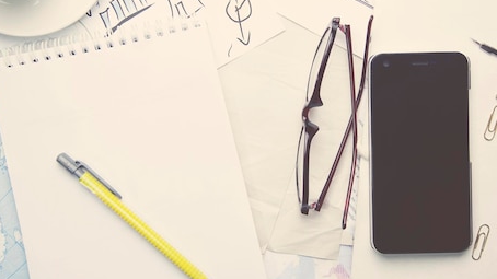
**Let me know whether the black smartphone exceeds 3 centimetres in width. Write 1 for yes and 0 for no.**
1

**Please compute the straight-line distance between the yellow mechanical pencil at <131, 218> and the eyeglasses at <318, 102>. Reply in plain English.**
About 15.5 centimetres.

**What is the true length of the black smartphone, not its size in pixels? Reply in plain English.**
Somewhere around 14.4 centimetres.

